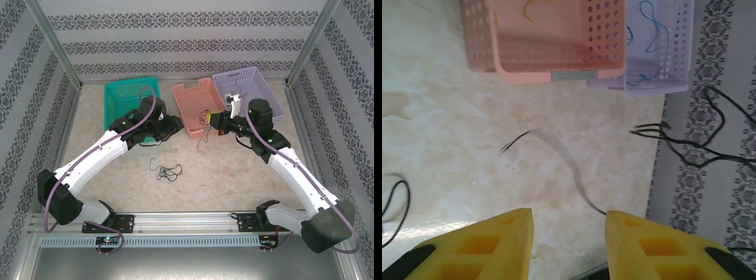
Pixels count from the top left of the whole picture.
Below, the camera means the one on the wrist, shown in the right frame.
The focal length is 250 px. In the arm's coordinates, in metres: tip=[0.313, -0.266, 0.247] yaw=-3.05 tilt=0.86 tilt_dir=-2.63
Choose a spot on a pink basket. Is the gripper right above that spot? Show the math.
Pink basket: at (484, 35)
Going straight down, the gripper lands at: (405, 141)
Gap right in the image ~ 0.058 m
Gap up in the image ~ 0.104 m
Image right, in the arm's axes = (cos(yaw), sin(yaw)) = (cos(-3.05), sin(-3.05)) = (-0.996, -0.091)
Image up, in the arm's axes = (-sin(yaw), cos(yaw)) = (0.091, -0.996)
Move = gap right * image right + gap up * image up = 0.058 * (-0.996, -0.091) + 0.104 * (0.091, -0.996) = (-0.048, -0.109) m
Target = tip + move = (0.313, -0.266) + (-0.048, -0.109) = (0.265, -0.375) m
Distance to move = sqrt((-0.048)**2 + (-0.109)**2) = 0.119 m
Lined up (within 0.02 m)? 0.119 >= 0.02, so no
